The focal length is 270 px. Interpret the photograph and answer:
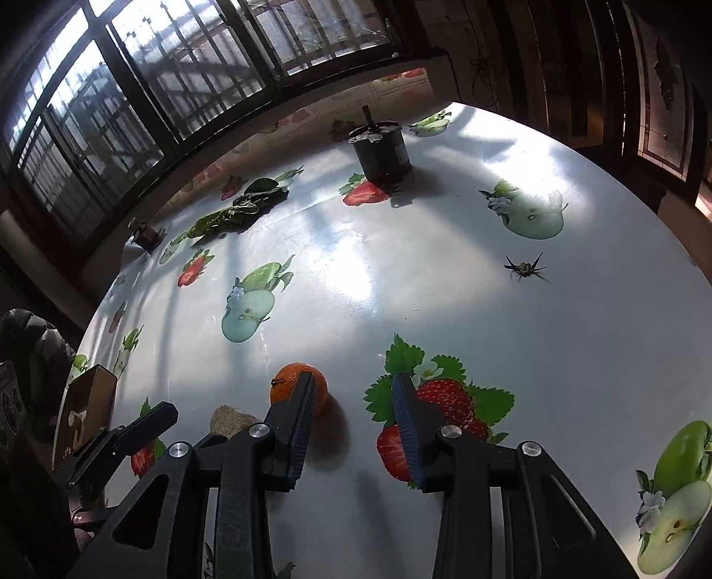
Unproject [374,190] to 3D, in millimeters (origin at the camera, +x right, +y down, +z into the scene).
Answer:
(26, -130, 284)

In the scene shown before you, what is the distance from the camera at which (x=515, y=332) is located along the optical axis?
0.137 meters

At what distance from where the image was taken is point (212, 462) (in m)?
0.064

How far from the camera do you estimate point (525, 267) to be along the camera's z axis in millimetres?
156

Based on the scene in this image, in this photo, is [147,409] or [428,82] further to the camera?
[428,82]

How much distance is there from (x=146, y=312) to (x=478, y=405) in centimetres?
44.6

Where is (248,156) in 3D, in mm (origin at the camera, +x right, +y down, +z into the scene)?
(-225, -332, 502)

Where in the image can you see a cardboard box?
(86, 405)

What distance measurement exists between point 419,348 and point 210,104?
1464 mm

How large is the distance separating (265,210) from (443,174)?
24.5cm

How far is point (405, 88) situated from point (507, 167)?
34.9 centimetres

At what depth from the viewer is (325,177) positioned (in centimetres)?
35.4

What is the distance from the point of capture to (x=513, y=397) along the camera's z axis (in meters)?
0.118

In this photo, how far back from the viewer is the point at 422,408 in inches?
3.46

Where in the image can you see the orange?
(291, 386)

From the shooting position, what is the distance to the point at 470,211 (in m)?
0.210

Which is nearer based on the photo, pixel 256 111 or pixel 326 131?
pixel 326 131

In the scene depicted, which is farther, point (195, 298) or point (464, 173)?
point (195, 298)

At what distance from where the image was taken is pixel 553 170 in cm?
16.5
